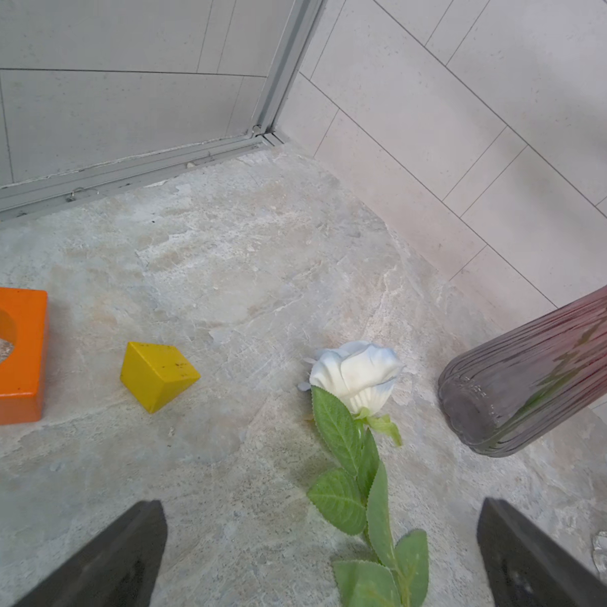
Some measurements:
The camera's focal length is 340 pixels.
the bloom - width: 5.7 cm
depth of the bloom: 23.9 cm
